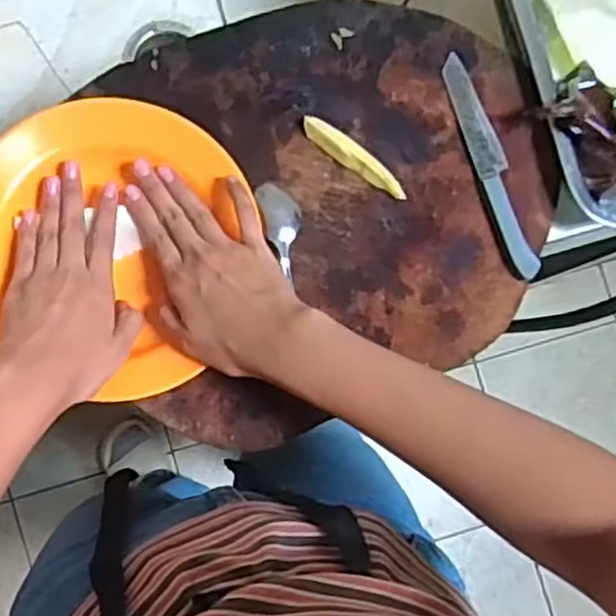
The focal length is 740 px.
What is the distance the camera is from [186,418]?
0.535 metres

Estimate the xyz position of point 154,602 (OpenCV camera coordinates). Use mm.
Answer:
(-84, 162, 387)

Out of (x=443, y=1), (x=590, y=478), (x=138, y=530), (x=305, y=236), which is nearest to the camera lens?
(x=590, y=478)

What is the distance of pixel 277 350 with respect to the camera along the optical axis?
463 mm

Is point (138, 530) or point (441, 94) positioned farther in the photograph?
point (441, 94)

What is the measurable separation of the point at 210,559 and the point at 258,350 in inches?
5.23

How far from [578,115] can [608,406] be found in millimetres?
1024

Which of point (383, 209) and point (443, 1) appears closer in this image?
point (383, 209)

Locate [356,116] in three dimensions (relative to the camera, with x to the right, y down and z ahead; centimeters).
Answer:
(3.3, -14.6, 60.7)

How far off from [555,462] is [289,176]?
29.4cm

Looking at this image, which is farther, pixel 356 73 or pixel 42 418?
pixel 356 73

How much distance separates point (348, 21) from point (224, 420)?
327 millimetres

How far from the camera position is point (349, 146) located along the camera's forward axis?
0.587m

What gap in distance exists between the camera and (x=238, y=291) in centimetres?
49.1

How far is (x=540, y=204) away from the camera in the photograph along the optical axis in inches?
24.89

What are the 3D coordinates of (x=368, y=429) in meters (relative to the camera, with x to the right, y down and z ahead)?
(0.034, 0.074, 0.446)

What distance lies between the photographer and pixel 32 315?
1.529ft

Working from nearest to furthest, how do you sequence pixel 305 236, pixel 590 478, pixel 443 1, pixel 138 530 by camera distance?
1. pixel 590 478
2. pixel 138 530
3. pixel 305 236
4. pixel 443 1

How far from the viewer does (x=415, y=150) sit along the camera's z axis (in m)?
0.611

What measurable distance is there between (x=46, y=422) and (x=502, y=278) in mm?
366

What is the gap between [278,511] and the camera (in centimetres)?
44.4

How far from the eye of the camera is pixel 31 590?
0.491 m

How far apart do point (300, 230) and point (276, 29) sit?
0.163 m
